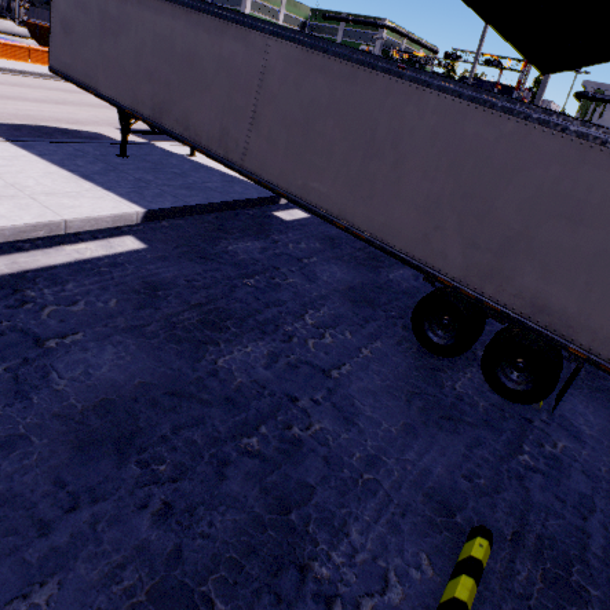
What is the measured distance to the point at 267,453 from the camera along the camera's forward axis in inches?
193

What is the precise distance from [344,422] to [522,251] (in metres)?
3.37

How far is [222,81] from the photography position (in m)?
8.35

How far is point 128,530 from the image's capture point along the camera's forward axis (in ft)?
13.0

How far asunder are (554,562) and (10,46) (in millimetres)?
34049

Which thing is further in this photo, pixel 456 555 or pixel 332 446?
pixel 332 446

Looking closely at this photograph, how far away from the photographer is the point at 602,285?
216 inches

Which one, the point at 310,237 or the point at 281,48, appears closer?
the point at 281,48

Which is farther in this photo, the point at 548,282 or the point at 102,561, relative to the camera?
the point at 548,282

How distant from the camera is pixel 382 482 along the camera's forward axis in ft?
16.2

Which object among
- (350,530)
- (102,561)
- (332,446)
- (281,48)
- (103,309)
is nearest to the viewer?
(102,561)

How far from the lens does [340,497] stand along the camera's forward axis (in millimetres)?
4669

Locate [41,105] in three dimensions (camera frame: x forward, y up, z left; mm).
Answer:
(16678, 7703, 9997)

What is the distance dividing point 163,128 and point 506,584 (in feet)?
32.4

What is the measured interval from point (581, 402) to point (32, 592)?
748 centimetres

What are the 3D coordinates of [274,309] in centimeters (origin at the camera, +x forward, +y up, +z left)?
(735, -2, 48)

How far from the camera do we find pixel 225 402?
5368mm

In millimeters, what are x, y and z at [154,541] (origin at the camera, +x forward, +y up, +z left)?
(3926, -1878, 1196)

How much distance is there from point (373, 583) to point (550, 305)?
13.6 ft

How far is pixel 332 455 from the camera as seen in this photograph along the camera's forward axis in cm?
510

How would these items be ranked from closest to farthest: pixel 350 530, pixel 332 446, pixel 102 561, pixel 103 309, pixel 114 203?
pixel 102 561, pixel 350 530, pixel 332 446, pixel 103 309, pixel 114 203

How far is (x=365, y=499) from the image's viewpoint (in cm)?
472

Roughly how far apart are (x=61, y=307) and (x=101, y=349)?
1.01m
